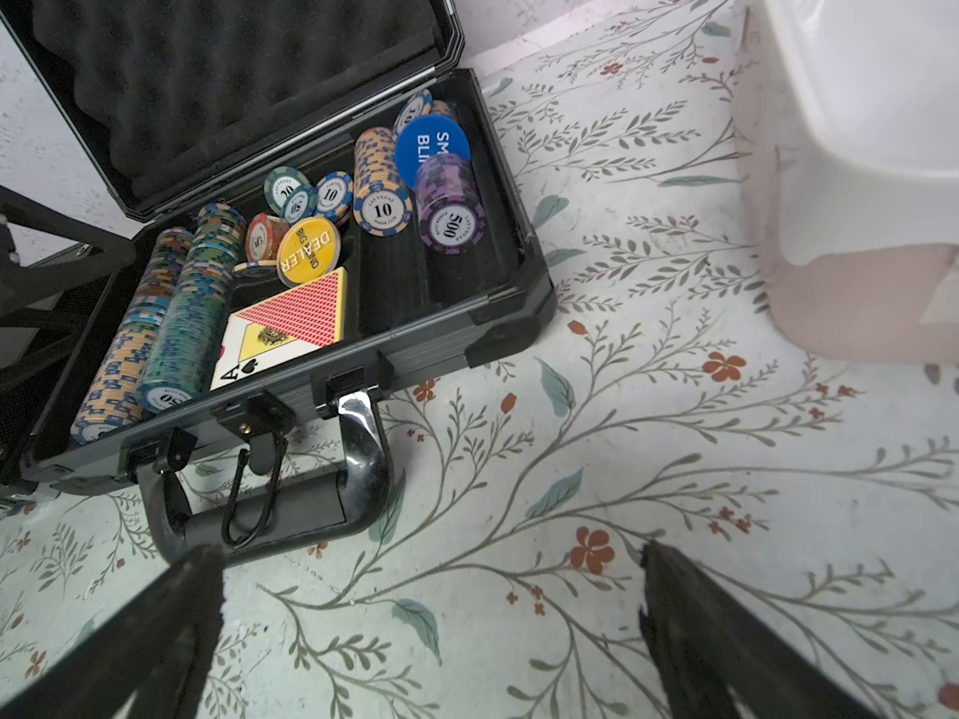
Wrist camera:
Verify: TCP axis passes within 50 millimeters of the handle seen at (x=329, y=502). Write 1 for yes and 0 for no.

0

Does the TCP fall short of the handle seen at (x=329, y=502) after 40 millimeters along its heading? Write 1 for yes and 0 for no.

1

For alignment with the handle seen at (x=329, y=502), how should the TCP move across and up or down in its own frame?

left by 49 millimeters, down by 68 millimeters

